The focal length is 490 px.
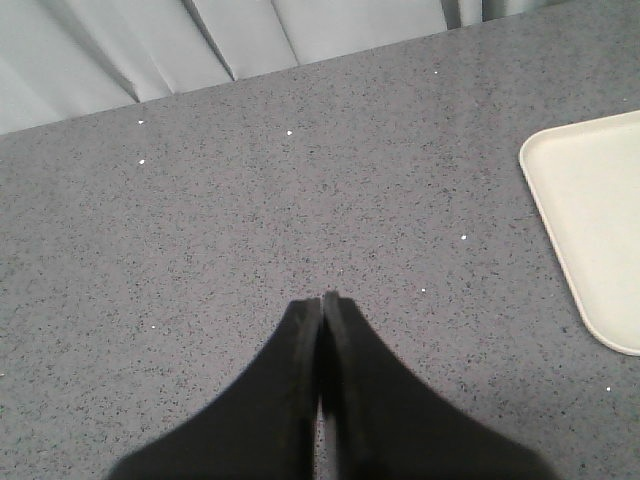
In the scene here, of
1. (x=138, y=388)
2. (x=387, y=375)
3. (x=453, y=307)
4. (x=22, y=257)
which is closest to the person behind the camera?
(x=387, y=375)

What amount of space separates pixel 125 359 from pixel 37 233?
229 millimetres

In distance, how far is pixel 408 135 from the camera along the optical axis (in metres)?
0.52

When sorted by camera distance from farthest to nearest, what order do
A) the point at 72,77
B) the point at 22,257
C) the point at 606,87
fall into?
1. the point at 72,77
2. the point at 22,257
3. the point at 606,87

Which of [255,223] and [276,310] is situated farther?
[255,223]

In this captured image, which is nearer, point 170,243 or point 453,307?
point 453,307

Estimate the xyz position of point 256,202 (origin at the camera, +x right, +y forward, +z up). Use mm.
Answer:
(-68, 522, 16)

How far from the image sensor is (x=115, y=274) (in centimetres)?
51.2

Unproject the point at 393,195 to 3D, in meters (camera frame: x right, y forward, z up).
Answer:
(0.072, 0.482, 0.022)

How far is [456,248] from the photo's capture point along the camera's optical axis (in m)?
0.43

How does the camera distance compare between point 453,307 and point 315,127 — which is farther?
point 315,127

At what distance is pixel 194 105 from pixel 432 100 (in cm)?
30.7

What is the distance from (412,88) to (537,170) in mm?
178

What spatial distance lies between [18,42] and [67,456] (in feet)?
1.57

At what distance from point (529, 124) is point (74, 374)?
0.49 metres

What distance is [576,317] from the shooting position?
372 millimetres

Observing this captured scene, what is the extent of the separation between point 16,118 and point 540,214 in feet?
2.27

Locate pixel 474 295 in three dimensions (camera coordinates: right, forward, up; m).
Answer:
(0.126, 0.402, -0.064)

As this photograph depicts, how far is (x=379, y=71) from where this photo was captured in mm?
595

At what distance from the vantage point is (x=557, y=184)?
44.0cm

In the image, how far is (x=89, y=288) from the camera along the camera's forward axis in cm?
51.0

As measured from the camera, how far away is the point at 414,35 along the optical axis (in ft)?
2.02

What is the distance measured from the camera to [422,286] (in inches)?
16.47
